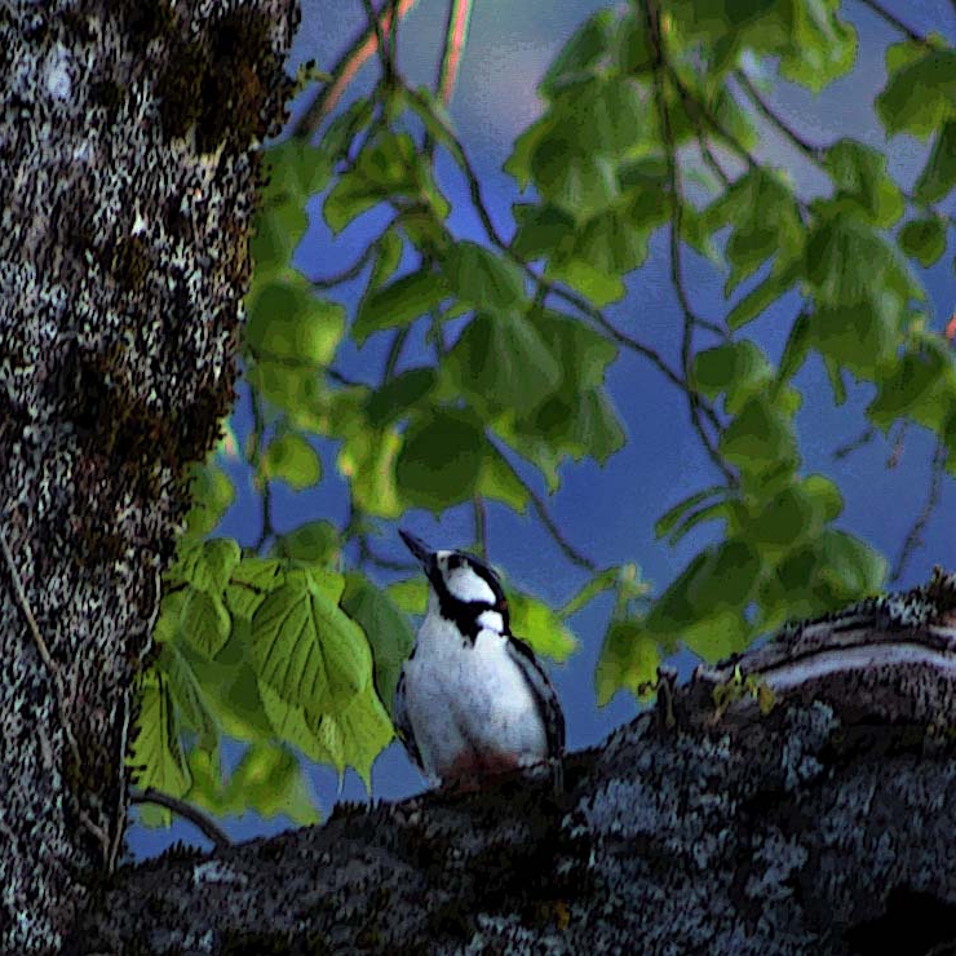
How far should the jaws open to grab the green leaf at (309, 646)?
The green leaf at (309, 646): about 2.2 in.
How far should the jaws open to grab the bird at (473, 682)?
The bird at (473, 682): about 2.8 in.
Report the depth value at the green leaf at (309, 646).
Roughly 37.0 in.
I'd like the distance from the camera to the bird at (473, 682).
Close to 42.6 in.
